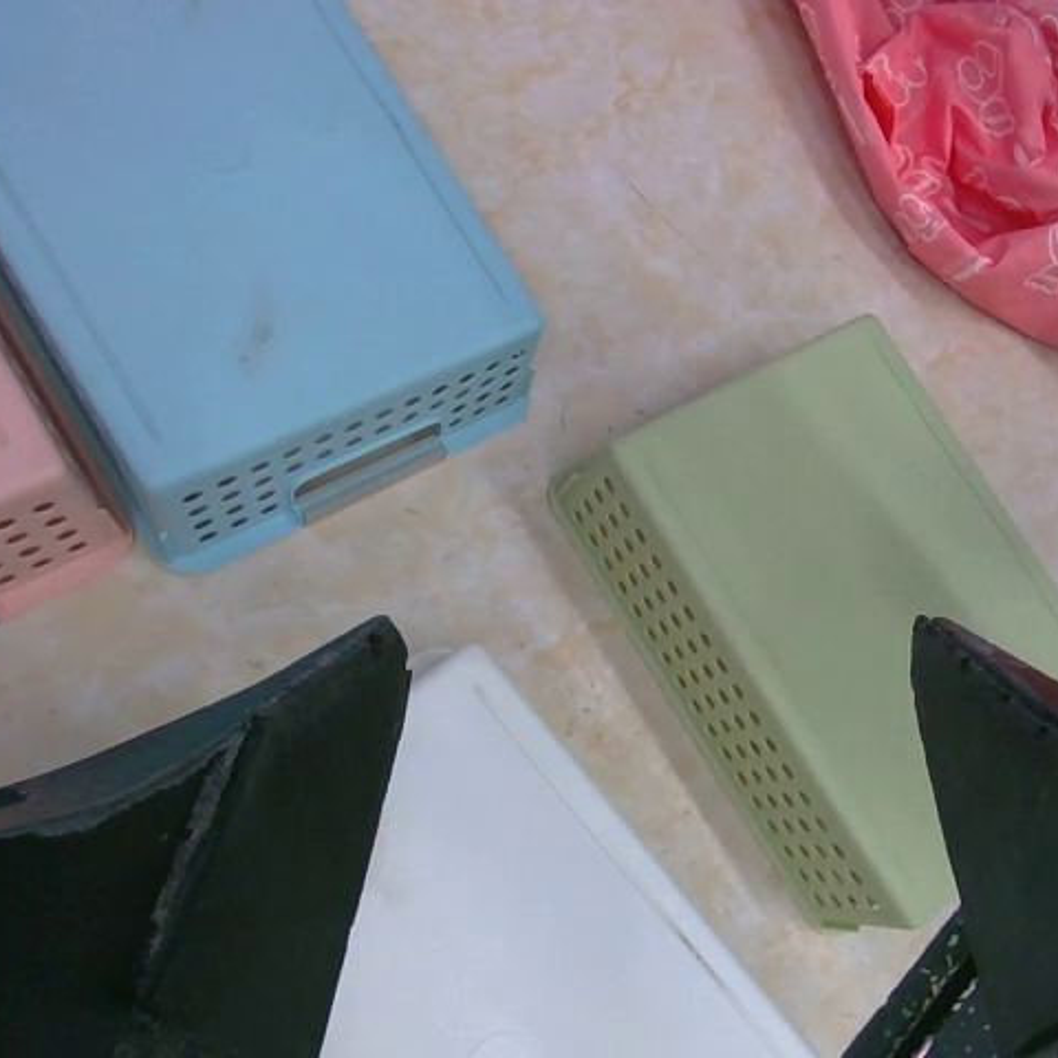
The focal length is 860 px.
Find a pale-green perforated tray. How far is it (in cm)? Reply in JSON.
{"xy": [768, 534], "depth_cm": 42.1}
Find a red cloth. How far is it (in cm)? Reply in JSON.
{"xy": [1012, 175], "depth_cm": 58.8}
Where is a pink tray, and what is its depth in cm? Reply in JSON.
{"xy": [29, 530], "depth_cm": 33.8}
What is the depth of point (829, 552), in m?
0.431
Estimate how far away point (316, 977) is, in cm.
11.1
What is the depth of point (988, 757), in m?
0.112
